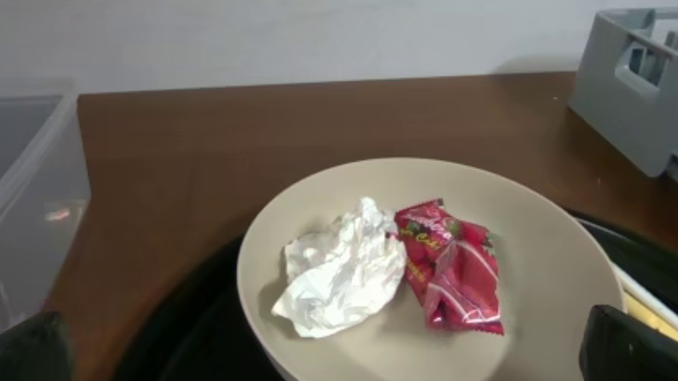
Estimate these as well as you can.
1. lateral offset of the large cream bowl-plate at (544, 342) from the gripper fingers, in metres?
Probably 0.115 metres right.
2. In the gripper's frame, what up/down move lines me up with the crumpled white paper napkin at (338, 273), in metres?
Move the gripper 0.111 metres down.
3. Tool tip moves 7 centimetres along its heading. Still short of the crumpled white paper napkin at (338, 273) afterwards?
Yes
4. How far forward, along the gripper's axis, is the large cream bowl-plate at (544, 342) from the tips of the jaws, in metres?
Still 0.138 metres.
